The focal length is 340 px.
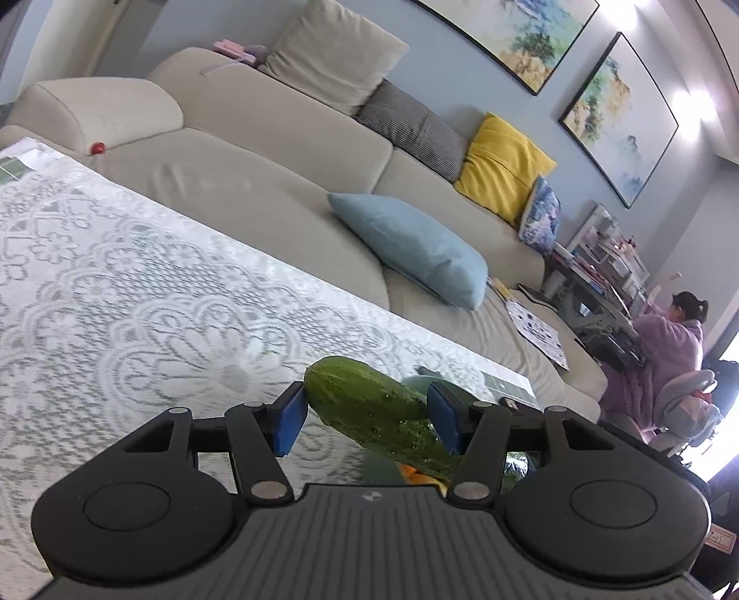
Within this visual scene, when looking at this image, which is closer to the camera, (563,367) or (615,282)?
(563,367)

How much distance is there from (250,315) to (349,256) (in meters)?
0.377

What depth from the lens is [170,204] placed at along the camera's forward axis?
501 mm

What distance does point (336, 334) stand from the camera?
47.9cm

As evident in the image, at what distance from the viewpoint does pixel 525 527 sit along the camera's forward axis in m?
0.047

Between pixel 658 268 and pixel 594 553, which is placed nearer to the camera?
pixel 594 553

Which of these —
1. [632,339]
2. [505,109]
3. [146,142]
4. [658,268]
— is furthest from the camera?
[658,268]

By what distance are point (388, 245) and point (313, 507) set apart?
2.560 feet

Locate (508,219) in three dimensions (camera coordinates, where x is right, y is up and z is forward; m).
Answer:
(0.636, 0.409, 1.473)

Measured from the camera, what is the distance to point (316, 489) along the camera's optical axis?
61 millimetres

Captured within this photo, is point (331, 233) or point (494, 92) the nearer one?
point (331, 233)

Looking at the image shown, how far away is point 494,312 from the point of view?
1018mm

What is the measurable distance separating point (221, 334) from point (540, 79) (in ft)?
5.599

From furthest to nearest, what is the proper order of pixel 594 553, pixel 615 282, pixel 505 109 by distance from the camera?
pixel 615 282 → pixel 505 109 → pixel 594 553

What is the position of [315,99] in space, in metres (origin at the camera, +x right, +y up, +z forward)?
(-0.208, 0.781, 1.109)

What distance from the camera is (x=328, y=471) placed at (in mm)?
287

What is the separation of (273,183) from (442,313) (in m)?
0.532

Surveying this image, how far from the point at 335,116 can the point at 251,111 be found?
0.309m

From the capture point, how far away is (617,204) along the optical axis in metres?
1.621

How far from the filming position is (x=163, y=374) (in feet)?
0.858

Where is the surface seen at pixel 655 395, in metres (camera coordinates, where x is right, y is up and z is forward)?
(1.280, -0.392, 1.121)

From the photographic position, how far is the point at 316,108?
110.1 cm

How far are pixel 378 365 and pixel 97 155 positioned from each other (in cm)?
69.1
